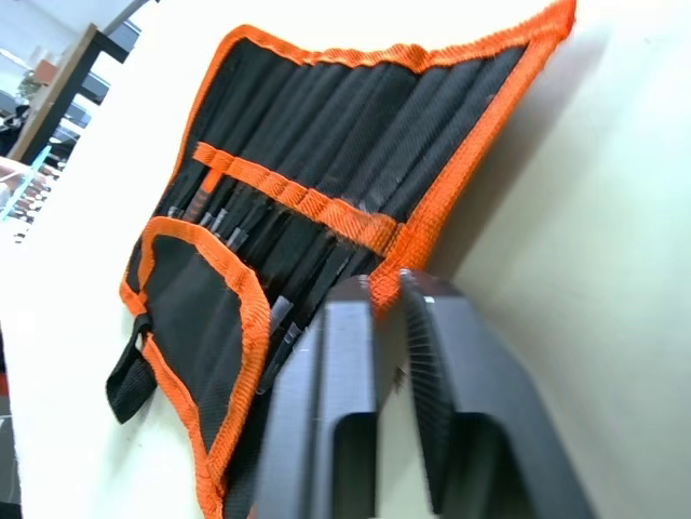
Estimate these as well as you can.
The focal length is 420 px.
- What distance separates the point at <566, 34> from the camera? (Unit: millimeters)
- 99 mm
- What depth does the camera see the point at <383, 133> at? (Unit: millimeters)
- 131 mm
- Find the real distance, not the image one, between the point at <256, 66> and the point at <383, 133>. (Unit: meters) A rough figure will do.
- 0.11 m
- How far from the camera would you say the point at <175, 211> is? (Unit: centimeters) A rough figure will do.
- 22 cm
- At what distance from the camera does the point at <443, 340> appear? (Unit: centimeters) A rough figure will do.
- 7 cm
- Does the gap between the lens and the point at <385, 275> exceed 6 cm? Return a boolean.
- true
